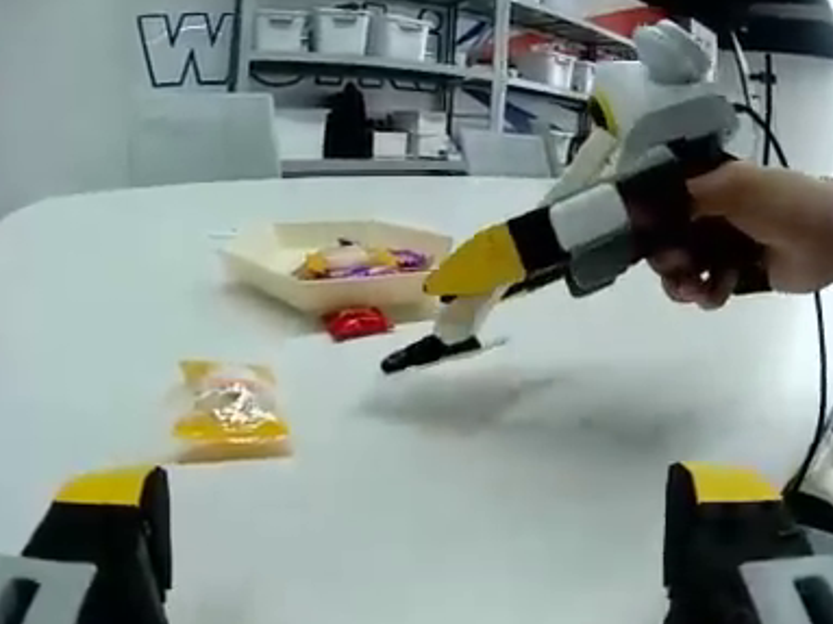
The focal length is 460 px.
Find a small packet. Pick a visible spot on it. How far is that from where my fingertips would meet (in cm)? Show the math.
Where the fingertips would meet: at (404, 447), depth ≈ 12.4 cm
Small packet: at (355, 322), depth ≈ 31.5 cm
Forward = object depth - fingertip depth = 31.5 - 12.4 = 19.1 cm
Right of the fingertips ≈ -3.8 cm
Down from the fingertips ≈ -1.4 cm
Total distance = sqrt(forward^2 + right^2 + down^2) = sqrt(19.1^2 + (-3.8)^2 + (-1.4)^2) = 19.5 cm
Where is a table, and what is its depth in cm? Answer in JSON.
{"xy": [35, 335], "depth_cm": 25.8}
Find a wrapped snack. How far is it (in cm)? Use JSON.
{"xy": [229, 409], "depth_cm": 19.6}
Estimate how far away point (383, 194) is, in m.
0.981
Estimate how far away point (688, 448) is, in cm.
19.6
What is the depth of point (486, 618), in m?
0.116
